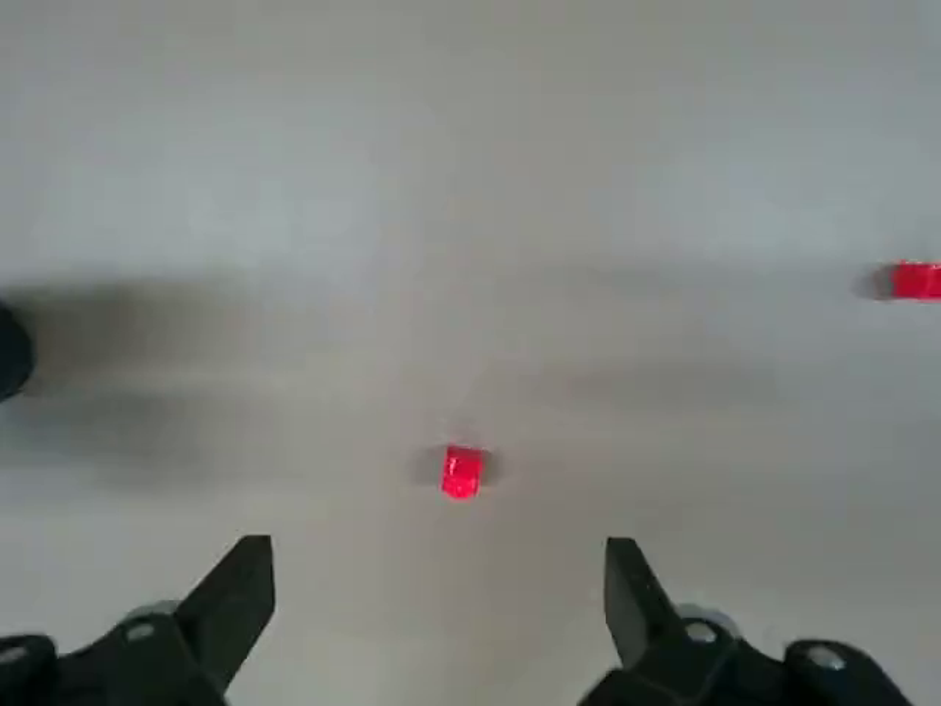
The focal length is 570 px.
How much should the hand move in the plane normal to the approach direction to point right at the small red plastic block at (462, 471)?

0.007 meters to the left, 0.092 meters down.

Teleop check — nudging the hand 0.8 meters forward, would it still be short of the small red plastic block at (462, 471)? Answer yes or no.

No.

